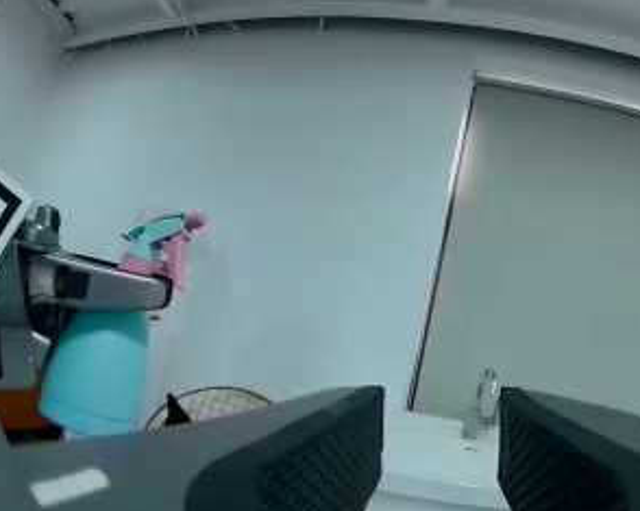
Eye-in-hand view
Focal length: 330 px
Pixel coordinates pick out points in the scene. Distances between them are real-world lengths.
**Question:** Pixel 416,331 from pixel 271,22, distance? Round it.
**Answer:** 218 centimeters

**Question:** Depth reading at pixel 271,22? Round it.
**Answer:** 205 centimeters

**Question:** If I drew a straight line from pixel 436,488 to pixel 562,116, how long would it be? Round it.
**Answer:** 179 centimeters

